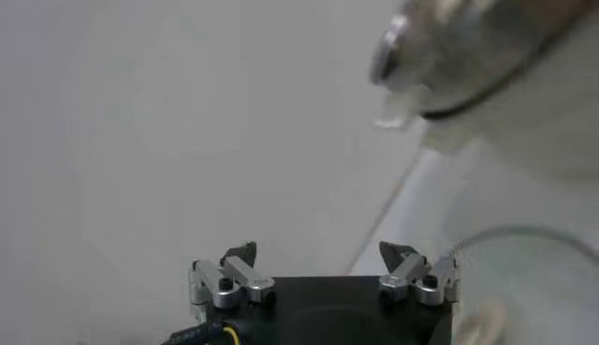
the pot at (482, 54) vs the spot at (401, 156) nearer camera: the pot at (482, 54)
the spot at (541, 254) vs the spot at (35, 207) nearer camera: the spot at (541, 254)
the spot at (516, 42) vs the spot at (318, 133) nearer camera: the spot at (516, 42)
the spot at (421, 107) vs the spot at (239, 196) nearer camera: the spot at (421, 107)
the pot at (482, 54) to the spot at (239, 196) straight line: 560 millimetres
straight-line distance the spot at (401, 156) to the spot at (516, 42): 468 millimetres
